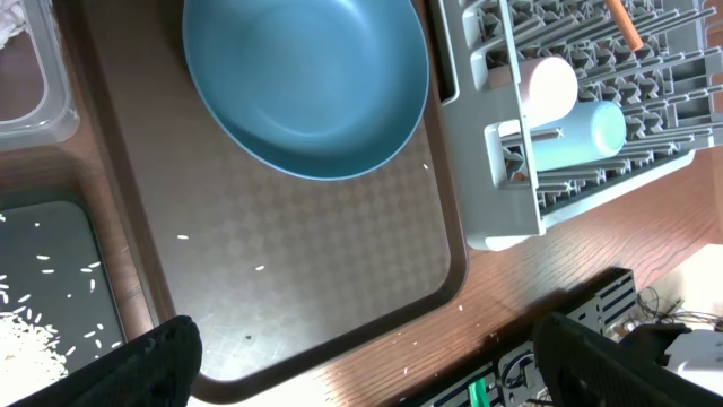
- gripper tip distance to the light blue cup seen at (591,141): 35 centimetres
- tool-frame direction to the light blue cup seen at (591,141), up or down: down
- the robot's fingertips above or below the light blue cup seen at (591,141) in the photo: below
